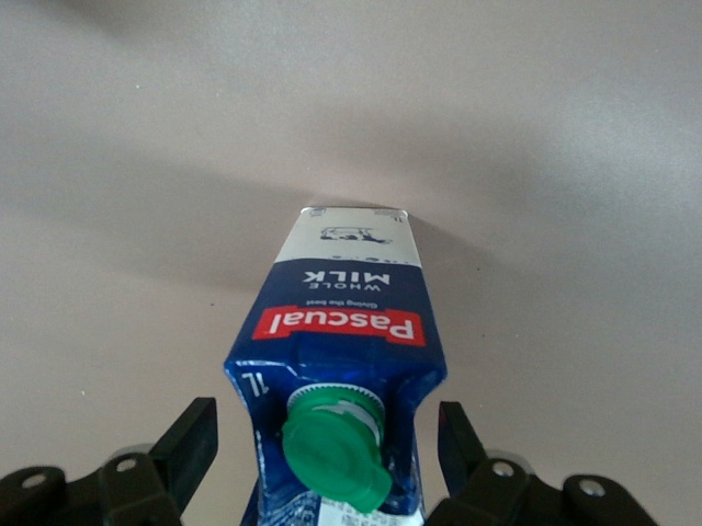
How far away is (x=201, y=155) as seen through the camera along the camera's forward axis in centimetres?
28.8

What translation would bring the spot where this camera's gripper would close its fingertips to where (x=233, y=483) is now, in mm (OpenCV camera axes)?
(-106, 145, 241)

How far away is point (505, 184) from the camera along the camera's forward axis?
293 millimetres

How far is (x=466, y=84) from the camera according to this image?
269 mm

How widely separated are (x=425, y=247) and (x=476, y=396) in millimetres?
144

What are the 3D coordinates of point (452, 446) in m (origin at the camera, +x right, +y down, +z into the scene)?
(0.030, 0.055, 0.129)

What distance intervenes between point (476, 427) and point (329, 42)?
0.327 metres

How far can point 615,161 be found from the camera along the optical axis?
0.285 metres

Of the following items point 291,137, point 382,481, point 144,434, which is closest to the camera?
point 382,481

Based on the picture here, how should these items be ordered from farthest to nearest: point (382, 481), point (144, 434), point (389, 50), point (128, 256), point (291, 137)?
point (144, 434) → point (128, 256) → point (291, 137) → point (389, 50) → point (382, 481)

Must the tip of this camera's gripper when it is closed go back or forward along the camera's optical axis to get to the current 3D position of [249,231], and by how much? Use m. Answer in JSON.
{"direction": "forward", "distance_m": 0.144}

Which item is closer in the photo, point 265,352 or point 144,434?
point 265,352

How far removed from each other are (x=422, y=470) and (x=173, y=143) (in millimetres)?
350

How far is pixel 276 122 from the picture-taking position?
0.917 feet

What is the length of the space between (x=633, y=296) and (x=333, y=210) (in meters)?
0.238

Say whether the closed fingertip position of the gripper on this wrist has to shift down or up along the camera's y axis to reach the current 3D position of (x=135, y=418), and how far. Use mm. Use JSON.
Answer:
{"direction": "down", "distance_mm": 72}

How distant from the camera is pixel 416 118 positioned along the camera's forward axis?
0.910 feet

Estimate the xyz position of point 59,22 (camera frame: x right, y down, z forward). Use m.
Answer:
(-0.181, -0.151, 0.259)

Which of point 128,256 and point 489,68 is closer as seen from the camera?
point 489,68

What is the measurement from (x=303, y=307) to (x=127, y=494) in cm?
7.6

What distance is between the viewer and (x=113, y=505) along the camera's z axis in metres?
0.088

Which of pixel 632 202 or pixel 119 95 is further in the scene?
pixel 632 202

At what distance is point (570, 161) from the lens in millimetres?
286

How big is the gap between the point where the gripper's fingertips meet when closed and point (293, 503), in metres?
0.036

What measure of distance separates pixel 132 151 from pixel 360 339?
0.787 feet

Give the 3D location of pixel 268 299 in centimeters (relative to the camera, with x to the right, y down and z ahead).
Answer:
(-3.2, 1.2, 15.9)

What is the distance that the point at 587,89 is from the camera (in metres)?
0.269
